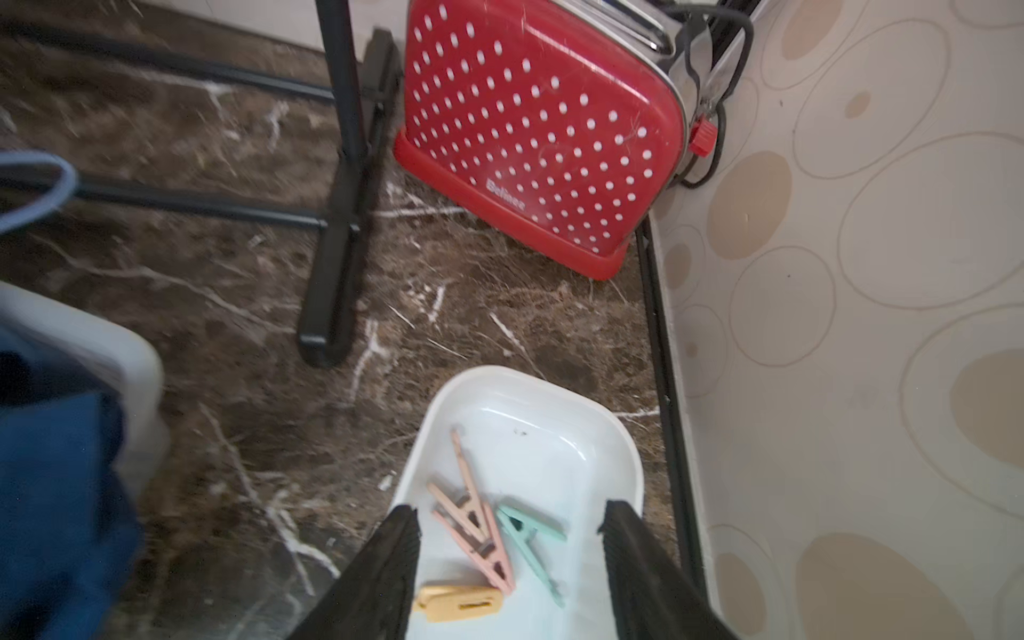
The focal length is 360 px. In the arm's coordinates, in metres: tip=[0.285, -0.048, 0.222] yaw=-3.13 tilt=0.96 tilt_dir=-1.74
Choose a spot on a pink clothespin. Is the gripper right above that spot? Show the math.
Pink clothespin: at (478, 538)
Where the gripper would land: (448, 517)
Error right in the image ~ 0.023 m
Error up in the image ~ -0.013 m
Image right, in the arm's axes = (cos(yaw), sin(yaw)) = (cos(-3.13), sin(-3.13)) = (-1.000, -0.012)
Image up, in the arm's axes = (-sin(yaw), cos(yaw)) = (0.012, -1.000)
Move = error right * image right + error up * image up = 0.023 * (-1.000, -0.012) + (-0.013) * (0.012, -1.000) = (-0.023, 0.013) m
New position = tip + move = (0.285, -0.048) + (-0.023, 0.013) = (0.262, -0.035) m
Distance to move = sqrt((-0.023)**2 + 0.013**2) = 0.026 m
Lined up (within 0.02 m)? 0.026 >= 0.02, so no
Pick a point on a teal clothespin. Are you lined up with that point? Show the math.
Teal clothespin: at (520, 525)
Where the gripper would land: (448, 517)
Error right in the image ~ 0.058 m
Error up in the image ~ -0.005 m
Image right, in the arm's axes = (cos(yaw), sin(yaw)) = (cos(-3.13), sin(-3.13)) = (-1.000, -0.012)
Image up, in the arm's axes = (-sin(yaw), cos(yaw)) = (0.012, -1.000)
Move = error right * image right + error up * image up = 0.058 * (-1.000, -0.012) + (-0.005) * (0.012, -1.000) = (-0.058, 0.004) m
New position = tip + move = (0.285, -0.048) + (-0.058, 0.004) = (0.227, -0.044) m
Distance to move = sqrt((-0.058)**2 + 0.004**2) = 0.058 m
Lined up (within 0.02 m)? 0.058 >= 0.02, so no
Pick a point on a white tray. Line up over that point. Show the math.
White tray: at (549, 449)
Where the gripper would land: (448, 517)
Error right in the image ~ 0.086 m
Error up in the image ~ 0.050 m
Image right, in the arm's axes = (cos(yaw), sin(yaw)) = (cos(-3.13), sin(-3.13)) = (-1.000, -0.012)
Image up, in the arm's axes = (-sin(yaw), cos(yaw)) = (0.012, -1.000)
Move = error right * image right + error up * image up = 0.086 * (-1.000, -0.012) + 0.050 * (0.012, -1.000) = (-0.085, -0.051) m
New position = tip + move = (0.285, -0.048) + (-0.085, -0.051) = (0.200, -0.099) m
Distance to move = sqrt((-0.085)**2 + (-0.051)**2) = 0.099 m
Already lined up (within 0.02 m)? 0.099 >= 0.02, so no
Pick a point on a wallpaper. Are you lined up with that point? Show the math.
Wallpaper: at (840, 258)
Where the gripper would land: (448, 517)
Error right in the image ~ 0.284 m
Error up in the image ~ 0.172 m
Image right, in the arm's axes = (cos(yaw), sin(yaw)) = (cos(-3.13), sin(-3.13)) = (-1.000, -0.012)
Image up, in the arm's axes = (-sin(yaw), cos(yaw)) = (0.012, -1.000)
Move = error right * image right + error up * image up = 0.284 * (-1.000, -0.012) + 0.172 * (0.012, -1.000) = (-0.282, -0.175) m
New position = tip + move = (0.285, -0.048) + (-0.282, -0.175) = (0.003, -0.223) m
Distance to move = sqrt((-0.282)**2 + (-0.175)**2) = 0.332 m
Lined up (within 0.02 m)? 0.332 >= 0.02, so no
